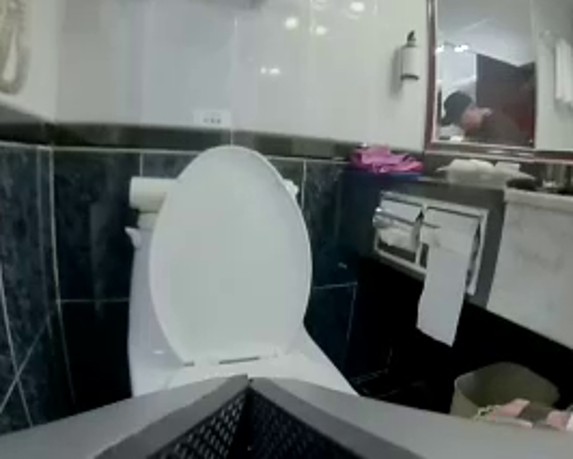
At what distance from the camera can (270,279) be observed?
72.2 centimetres

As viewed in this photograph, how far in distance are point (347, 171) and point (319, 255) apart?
0.918ft

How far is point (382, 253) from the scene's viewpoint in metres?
0.856

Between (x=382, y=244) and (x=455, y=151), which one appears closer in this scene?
(x=382, y=244)

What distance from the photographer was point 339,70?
36.91 inches

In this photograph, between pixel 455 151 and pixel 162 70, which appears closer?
pixel 162 70

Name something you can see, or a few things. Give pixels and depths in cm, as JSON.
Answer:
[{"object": "lid", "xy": [225, 261], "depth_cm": 67.9}]

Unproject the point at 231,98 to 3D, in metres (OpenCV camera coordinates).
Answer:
(-0.144, -0.355, 0.826)

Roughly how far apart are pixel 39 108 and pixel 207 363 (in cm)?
64.9

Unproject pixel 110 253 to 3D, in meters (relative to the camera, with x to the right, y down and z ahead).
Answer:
(-0.461, 0.066, 0.785)

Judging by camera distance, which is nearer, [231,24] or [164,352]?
[164,352]

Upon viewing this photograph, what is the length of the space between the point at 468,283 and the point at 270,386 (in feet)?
2.093

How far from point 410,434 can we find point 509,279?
0.596m

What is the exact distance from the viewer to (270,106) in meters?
0.876

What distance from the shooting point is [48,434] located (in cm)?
6.0

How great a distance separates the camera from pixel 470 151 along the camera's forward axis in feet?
3.513

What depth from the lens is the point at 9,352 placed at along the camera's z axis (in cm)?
42.0

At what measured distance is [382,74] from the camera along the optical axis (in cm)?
100.2
